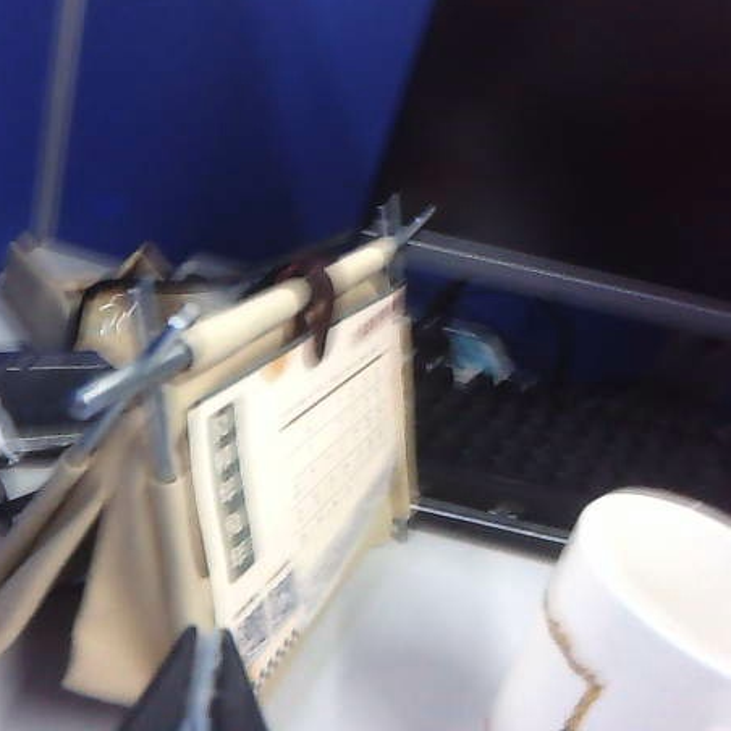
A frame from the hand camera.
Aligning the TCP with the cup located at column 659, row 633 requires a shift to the right.
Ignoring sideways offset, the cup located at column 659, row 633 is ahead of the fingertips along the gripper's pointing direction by 7.4 cm.
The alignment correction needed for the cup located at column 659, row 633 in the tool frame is 11.2 cm right and 8.7 cm down.
